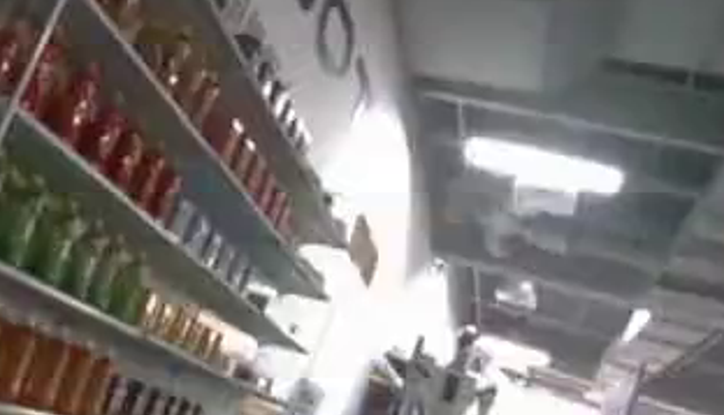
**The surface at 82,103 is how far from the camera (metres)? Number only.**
1.865

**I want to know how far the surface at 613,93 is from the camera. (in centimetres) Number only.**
666.9

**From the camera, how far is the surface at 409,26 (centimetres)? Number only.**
639.0

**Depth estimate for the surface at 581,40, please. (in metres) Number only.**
6.067

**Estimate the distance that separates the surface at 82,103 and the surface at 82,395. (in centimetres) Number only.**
84.2

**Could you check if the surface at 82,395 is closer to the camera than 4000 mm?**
Yes.

